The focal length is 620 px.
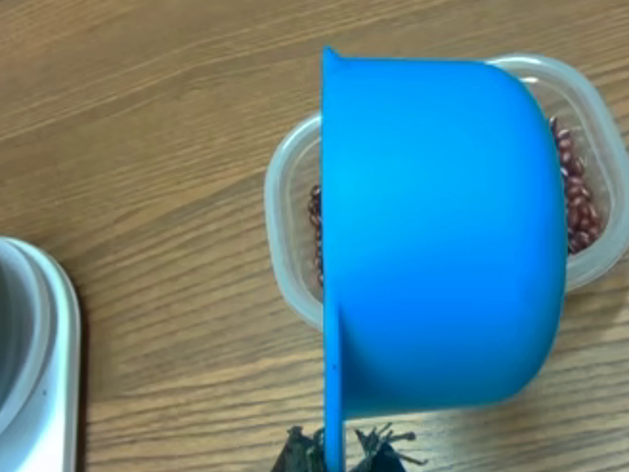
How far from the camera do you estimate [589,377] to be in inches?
11.29

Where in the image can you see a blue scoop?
[440,232]

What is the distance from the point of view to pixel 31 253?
391 mm

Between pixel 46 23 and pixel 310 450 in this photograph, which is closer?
pixel 310 450

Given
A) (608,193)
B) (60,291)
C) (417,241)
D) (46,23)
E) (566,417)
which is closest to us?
(417,241)

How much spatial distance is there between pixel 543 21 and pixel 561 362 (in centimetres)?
21.1

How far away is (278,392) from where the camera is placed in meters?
0.333

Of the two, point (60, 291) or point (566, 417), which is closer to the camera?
point (566, 417)

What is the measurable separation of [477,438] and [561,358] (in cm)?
5.7

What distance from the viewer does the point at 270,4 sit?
451mm

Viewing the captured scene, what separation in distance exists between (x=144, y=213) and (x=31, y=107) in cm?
15.2

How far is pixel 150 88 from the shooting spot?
0.454 meters

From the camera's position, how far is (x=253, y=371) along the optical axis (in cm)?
34.2

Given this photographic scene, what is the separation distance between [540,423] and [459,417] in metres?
0.038

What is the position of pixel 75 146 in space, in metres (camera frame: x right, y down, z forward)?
(-0.169, -0.064, 0.453)

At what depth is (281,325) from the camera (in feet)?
1.141

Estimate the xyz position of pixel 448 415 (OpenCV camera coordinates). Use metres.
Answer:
(0.066, 0.089, 0.301)

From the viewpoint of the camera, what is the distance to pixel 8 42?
52.4 centimetres
